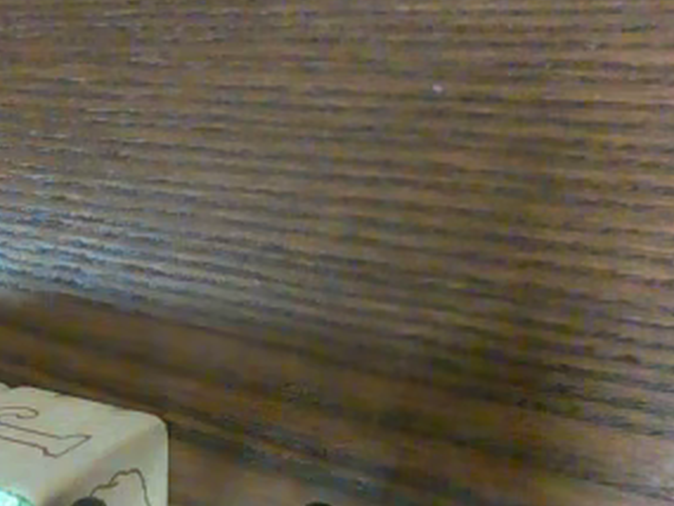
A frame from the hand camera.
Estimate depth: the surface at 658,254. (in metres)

0.091 metres.

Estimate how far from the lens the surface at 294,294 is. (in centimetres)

10.5 centimetres.

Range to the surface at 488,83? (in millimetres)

95 millimetres.

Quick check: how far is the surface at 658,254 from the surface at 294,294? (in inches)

1.7 inches.

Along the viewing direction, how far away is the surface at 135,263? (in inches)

4.4 inches.

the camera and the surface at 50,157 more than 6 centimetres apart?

Yes.

